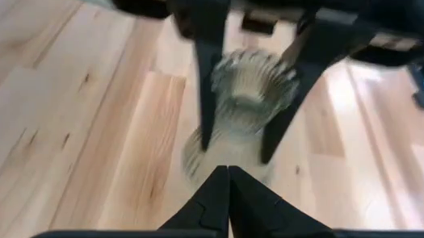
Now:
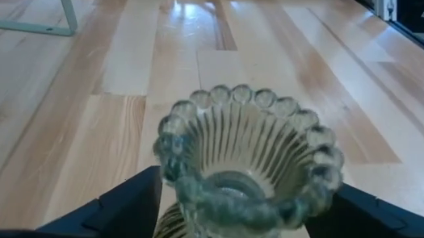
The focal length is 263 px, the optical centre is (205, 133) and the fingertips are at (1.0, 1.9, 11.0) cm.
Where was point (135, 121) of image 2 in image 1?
[176, 98]
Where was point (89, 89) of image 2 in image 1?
[147, 65]
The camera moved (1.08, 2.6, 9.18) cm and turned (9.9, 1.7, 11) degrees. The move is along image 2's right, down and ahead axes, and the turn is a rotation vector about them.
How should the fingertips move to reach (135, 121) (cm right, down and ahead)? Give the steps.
In image 1: (176, 98)
Lens distortion: small
With the camera's turn undone = (176, 98) rotated by (-9.9, -1.7, -11) degrees = (167, 150)
Disparity in x = 167 - 135 = 32 px
Pixels from centre = 167 - 205 = -38 px
Depth = (focal length · move right - pixels from centre · move ahead) / disparity = (263 · 1.08 - (-38) · 9.18) / 32 = (284.04 - (-348.84)) / 32 = 632.88 / 32 = 19.8 cm
Right of the camera = (x - centre x) · depth / focal length = (135 - 205) · 19.8 / 263 = -5.3 cm
Down from the camera = (y - centre y) · depth / focal length = (121 - 133) · 19.8 / 263 = -0.9 cm
From the fingertips = (right, down, depth) - fingertips = (-5.3, -0.9, 19.8) - (1.0, 1.9, 11.0) = (-6.3, -2.8, 8.8) cm
Between the fingers? no
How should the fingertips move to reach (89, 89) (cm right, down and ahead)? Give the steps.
In image 1: (147, 65)
Lens distortion: small
With the camera's turn undone = (147, 65) rotated by (-9.9, -1.7, -11) degrees = (133, 124)
Disparity in x = 133 - 89 = 44 px
Pixels from centre = 133 - 205 = -72 px
Depth = (focal length · move right - pixels from centre · move ahead) / disparity = (263 · 1.08 - (-72) · 9.18) / 44 = (284.04 - (-660.96)) / 44 = 945 / 44 = 21.5 cm
Right of the camera = (x - centre x) · depth / focal length = (89 - 205) · 21.5 / 263 = -9.5 cm
Down from the camera = (y - centre y) · depth / focal length = (89 - 133) · 21.5 / 263 = -3.6 cm
From the fingertips = (right, down, depth) - fingertips = (-9.5, -3.6, 21.5) - (1.0, 1.9, 11.0) = (-10.5, -5.5, 10.5) cm
Between the fingers? no
